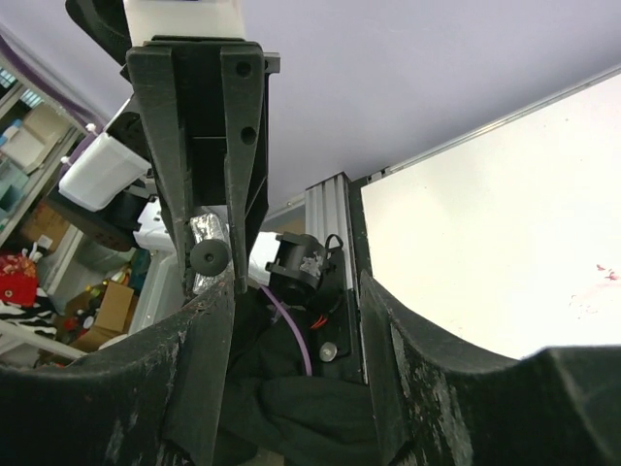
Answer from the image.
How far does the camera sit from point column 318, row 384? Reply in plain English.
Around 47.6 centimetres.
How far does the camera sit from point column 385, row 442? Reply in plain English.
Around 10.0 centimetres.
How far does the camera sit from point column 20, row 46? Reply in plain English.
Around 57.9 centimetres.
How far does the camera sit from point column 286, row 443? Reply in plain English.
Around 44.9 centimetres.
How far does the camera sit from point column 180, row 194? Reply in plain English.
Around 19.1 centimetres.
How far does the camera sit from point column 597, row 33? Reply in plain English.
Around 58.1 centimetres.
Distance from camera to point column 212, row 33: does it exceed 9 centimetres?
yes
